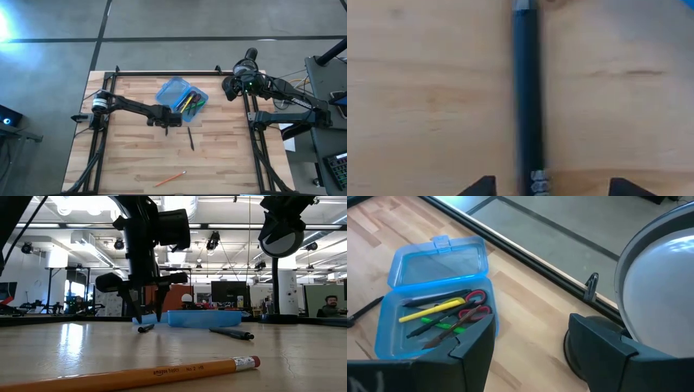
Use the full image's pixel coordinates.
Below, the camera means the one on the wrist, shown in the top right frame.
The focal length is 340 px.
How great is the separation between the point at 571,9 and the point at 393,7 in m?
0.06

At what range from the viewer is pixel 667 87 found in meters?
0.13

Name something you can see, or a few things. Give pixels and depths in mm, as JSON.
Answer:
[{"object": "dark pen", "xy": [529, 120], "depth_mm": 120}]

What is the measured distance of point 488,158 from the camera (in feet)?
0.40

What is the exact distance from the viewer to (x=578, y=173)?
0.13 m

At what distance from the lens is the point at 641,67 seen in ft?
0.42

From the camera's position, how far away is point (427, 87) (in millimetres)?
120

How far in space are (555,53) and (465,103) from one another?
37mm

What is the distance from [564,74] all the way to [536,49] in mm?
14

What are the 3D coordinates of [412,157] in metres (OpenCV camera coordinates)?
(-0.039, 0.021, 0.120)

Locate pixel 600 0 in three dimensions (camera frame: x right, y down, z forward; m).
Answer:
(0.029, -0.035, 0.124)

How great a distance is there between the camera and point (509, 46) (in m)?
0.12

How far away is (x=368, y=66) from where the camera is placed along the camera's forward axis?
0.12 metres

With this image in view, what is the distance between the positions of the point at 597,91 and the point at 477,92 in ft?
0.14

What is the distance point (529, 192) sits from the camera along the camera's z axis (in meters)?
0.12
